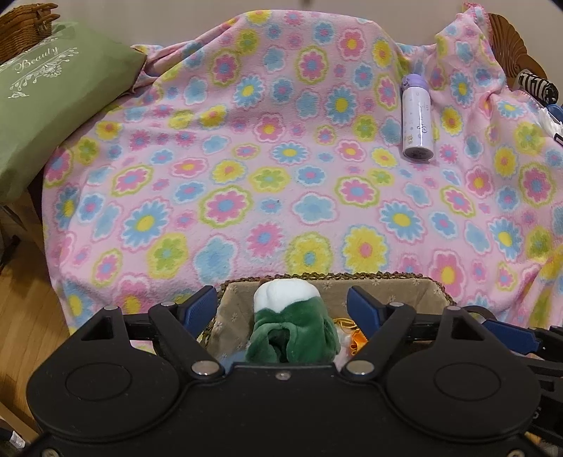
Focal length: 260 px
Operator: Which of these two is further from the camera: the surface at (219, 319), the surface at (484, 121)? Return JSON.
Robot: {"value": "surface at (484, 121)"}
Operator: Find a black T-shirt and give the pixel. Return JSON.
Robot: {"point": null}
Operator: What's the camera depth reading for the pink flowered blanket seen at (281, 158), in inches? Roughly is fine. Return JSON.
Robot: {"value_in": 17}
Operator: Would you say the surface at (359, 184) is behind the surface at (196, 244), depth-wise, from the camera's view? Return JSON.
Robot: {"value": true}
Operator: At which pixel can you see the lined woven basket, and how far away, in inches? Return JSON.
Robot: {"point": [352, 276], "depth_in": 10}
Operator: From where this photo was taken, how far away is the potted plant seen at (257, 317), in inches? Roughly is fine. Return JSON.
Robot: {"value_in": null}
